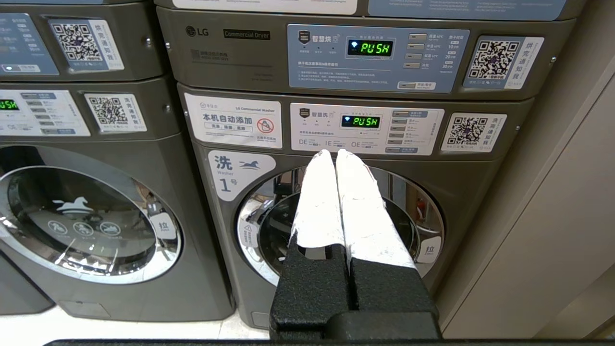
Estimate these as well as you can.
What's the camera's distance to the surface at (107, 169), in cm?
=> 72.7 centimeters.
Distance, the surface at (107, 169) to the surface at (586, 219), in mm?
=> 1098 millimeters.
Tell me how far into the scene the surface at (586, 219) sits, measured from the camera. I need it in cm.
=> 69.3 centimeters.
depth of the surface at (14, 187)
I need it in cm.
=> 78.2 centimeters.
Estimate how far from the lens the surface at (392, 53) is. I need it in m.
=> 0.497 meters.
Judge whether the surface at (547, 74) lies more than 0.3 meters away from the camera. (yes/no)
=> Yes.
